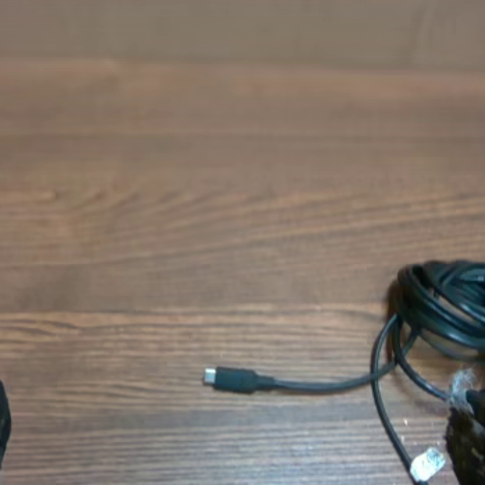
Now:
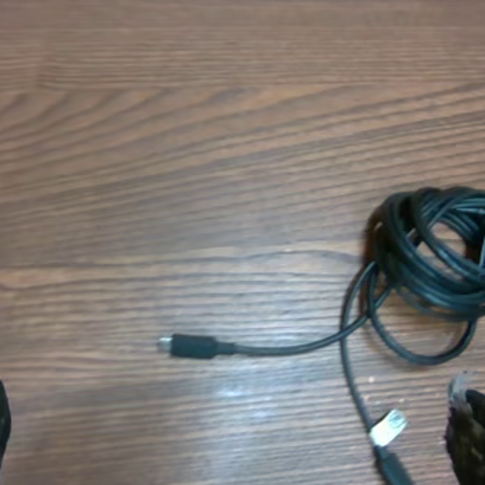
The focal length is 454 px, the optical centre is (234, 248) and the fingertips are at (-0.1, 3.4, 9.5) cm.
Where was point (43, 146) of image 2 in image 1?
[114, 227]
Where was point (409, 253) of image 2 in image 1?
[428, 302]
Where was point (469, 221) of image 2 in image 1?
[478, 289]
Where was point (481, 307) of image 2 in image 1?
out of view
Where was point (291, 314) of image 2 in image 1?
[324, 360]
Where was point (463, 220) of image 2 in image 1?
[473, 288]
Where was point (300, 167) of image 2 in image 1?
[325, 248]
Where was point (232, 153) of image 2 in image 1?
[268, 237]
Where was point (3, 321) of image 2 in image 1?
[66, 352]
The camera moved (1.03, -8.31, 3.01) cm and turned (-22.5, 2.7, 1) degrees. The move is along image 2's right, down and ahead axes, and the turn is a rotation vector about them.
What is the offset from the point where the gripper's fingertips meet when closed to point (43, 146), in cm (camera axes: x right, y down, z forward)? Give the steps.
Same point in image 1: (114, 227)
Lens distortion: small
Corrected for the turn = (114, 227) rotated by (22.5, -2.7, -1) degrees = (75, 36)
Parallax in y = 36 - 146 = -110 px
Pixels from centre = 36 - 248 = -212 px
Depth = (focal length * move down - pixels from centre * move ahead) / parallax = (454 * (-8.31) - (-212) * 3.01) / (-110) = (-3772.74 - (-638.12)) / (-110) = -3134.62 / (-110) = 28.5 cm
Right of the camera = (x - centre x) * depth / focal length = (43 - 234) * 28.5 / 454 = -12.0 cm
Down from the camera = (y - centre y) * depth / focal length = (146 - 248) * 28.5 / 454 = -6.4 cm
From the fingertips = (right, down, depth) - fingertips = (-12.0, -6.4, 28.5) - (-0.1, 3.4, 9.5) = (-11.9, -9.8, 19.0) cm
Between the fingers? no
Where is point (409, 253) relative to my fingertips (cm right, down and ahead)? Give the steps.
Same point in image 1: (428, 302)
Lens distortion: small
Corrected for the turn = (428, 302) rotated by (22.5, -2.7, -1) degrees = (408, 118)
Parallax in y = 118 - 253 = -135 px
Pixels from centre = 118 - 248 = -130 px
Depth = (focal length * move down - pixels from centre * move ahead) / parallax = (454 * (-8.31) - (-130) * 3.01) / (-135) = (-3772.74 - (-391.3)) / (-135) = -3381.44 / (-135) = 25.0 cm
Right of the camera = (x - centre x) * depth / focal length = (409 - 234) * 25.0 / 454 = 9.6 cm
Down from the camera = (y - centre y) * depth / focal length = (253 - 248) * 25.0 / 454 = 0.3 cm
From the fingertips = (right, down, depth) - fingertips = (9.6, 0.3, 25.0) - (-0.1, 3.4, 9.5) = (9.7, -3.1, 15.5) cm
Between the fingers? no
